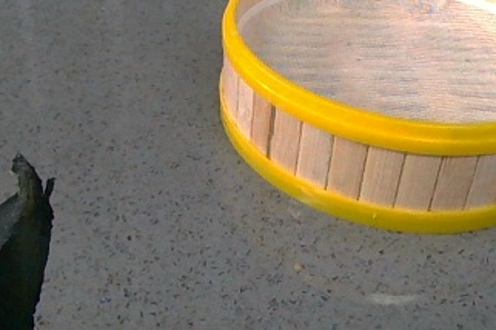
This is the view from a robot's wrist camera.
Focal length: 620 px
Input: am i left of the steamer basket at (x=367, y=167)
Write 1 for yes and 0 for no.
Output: 1
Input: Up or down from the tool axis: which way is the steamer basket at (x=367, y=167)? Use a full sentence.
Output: In the gripper's frame, pointing straight at the steamer basket at (x=367, y=167) requires the gripper to move down.
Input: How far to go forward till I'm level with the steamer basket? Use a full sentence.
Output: Ignoring sideways offset, the steamer basket is ahead of the fingertips along the gripper's pointing direction by 160 millimetres.
